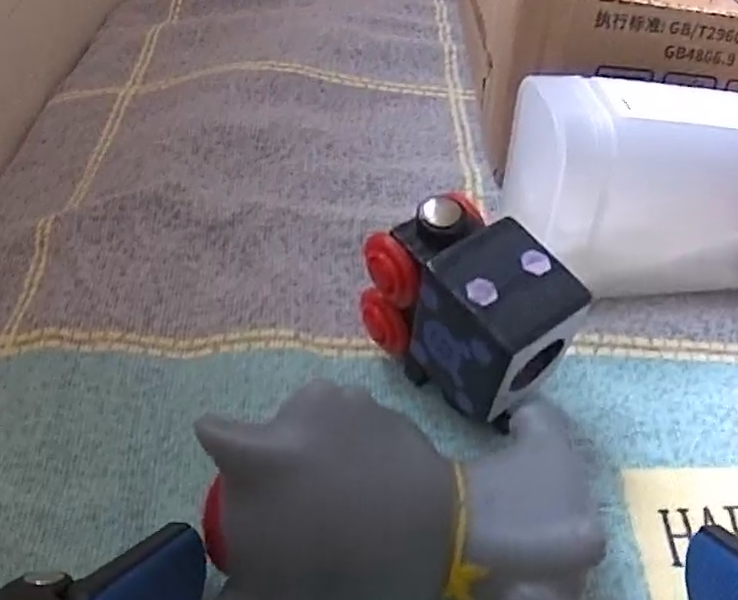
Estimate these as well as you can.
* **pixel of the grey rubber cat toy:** x=397, y=534
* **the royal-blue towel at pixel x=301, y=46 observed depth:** royal-blue towel not visible
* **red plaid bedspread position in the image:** red plaid bedspread not visible
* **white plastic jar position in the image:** x=657, y=203
